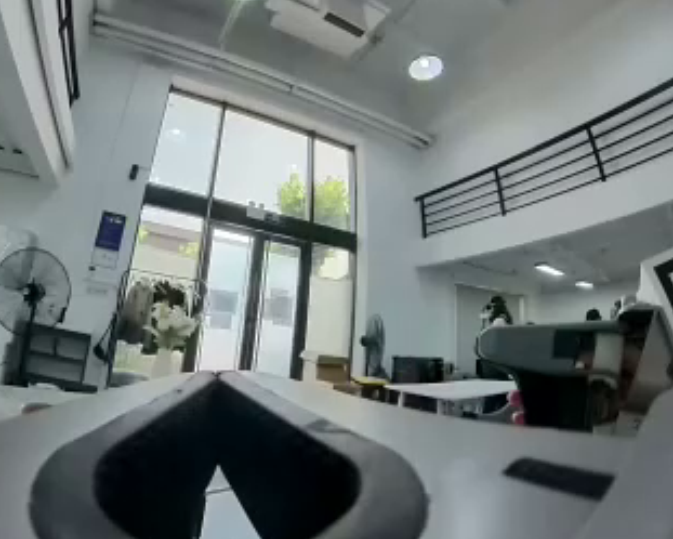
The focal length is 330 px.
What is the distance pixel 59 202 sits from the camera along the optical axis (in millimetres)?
2722

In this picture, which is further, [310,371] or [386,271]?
[386,271]

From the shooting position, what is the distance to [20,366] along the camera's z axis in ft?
6.23

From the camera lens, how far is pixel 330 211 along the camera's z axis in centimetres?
551.2

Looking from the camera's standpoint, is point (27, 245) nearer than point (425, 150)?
Yes

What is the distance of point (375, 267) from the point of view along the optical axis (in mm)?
5485

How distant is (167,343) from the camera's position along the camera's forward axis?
1.01 meters

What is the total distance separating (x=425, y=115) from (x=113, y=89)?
5.87 meters

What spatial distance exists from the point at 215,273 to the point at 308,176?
7.589 feet

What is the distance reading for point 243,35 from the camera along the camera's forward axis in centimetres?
436.8

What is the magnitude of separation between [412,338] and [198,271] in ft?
12.06

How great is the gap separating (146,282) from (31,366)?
1.56m

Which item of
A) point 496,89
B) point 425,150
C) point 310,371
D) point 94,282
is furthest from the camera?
point 425,150

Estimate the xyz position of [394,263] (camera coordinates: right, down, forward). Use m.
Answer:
(0.978, -0.101, 5.784)

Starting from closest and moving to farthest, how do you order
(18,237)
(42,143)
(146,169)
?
1. (42,143)
2. (18,237)
3. (146,169)

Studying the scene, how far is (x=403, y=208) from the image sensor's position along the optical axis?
242.65 inches

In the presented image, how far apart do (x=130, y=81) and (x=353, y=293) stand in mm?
4707

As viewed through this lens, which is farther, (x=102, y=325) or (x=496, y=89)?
(x=496, y=89)

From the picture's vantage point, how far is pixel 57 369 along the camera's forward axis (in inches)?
97.51

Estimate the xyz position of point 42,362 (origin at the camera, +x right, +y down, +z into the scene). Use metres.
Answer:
(-2.803, 1.090, 2.386)

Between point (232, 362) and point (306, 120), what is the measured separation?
13.058ft

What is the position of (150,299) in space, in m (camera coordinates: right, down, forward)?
(-1.959, 0.387, 3.160)

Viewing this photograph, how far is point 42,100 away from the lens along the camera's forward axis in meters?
1.60
